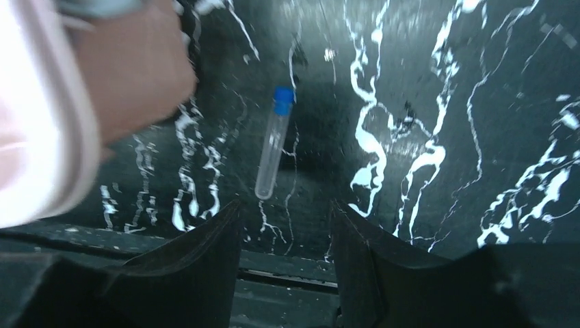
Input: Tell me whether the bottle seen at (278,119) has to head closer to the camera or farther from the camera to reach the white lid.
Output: closer
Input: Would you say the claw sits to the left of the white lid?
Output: no
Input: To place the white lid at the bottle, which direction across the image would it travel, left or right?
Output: right
